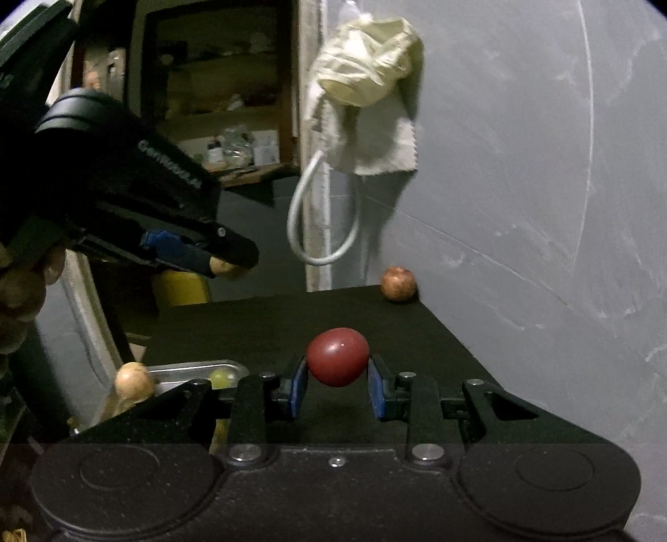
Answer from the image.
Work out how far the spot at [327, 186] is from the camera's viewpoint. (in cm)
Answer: Around 77.0cm.
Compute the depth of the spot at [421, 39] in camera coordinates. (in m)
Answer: Approximately 0.387m.
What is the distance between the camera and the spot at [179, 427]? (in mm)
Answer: Close to 60mm.
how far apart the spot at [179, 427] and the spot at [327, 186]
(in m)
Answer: About 0.768m.
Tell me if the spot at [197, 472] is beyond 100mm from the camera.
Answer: No.
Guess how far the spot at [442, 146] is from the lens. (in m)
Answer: I'd say 0.420m.
